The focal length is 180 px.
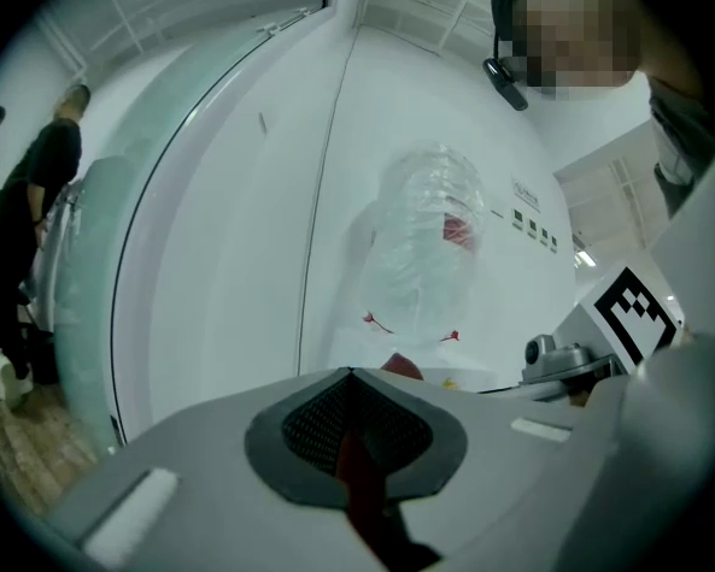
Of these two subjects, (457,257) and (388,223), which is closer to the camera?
(457,257)

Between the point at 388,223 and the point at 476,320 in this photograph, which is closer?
the point at 388,223

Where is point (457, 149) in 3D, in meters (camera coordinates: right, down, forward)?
(0.453, -0.604, 0.642)

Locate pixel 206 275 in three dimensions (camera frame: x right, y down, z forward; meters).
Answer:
(-0.411, -0.028, 0.410)

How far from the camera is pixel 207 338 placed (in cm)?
43.1

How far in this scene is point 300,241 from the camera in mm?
497

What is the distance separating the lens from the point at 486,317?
61.5 cm

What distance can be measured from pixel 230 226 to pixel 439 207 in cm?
55.0

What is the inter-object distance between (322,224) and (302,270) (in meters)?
0.148

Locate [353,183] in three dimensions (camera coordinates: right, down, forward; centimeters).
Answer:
(-1.0, -33.0, 53.7)

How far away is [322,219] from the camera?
0.512 m

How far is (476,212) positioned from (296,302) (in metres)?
0.500

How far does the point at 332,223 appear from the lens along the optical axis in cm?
51.7

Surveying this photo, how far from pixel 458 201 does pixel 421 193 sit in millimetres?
80

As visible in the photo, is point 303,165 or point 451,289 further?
point 303,165

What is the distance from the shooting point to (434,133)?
2.045ft

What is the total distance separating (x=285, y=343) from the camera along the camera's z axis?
1.562 feet

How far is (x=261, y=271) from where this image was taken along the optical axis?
0.471 meters

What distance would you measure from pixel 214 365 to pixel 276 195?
550mm

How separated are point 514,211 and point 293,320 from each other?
106.3 cm

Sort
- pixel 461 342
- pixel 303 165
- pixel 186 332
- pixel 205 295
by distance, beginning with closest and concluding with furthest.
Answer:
pixel 186 332 < pixel 205 295 < pixel 303 165 < pixel 461 342

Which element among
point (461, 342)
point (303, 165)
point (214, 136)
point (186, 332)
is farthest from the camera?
point (461, 342)

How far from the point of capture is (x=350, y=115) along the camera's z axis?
550 millimetres
